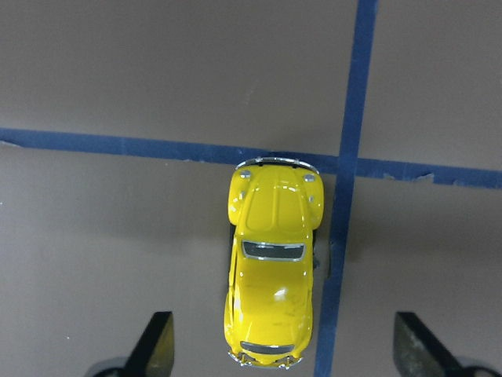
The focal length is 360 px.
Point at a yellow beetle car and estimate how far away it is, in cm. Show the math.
Pixel: (271, 274)
Endpoints: (230, 259), (313, 265)
Apparent size = sqrt((313 - 230)**2 + (265 - 259)**2) = 83 px
Real size ~ 4.0 cm
Distance = focal length * real size / apparent size = 360 * 4.0 / 83 = 17.3 cm
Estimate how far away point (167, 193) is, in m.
0.201
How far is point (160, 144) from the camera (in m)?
0.197
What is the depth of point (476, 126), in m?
0.189
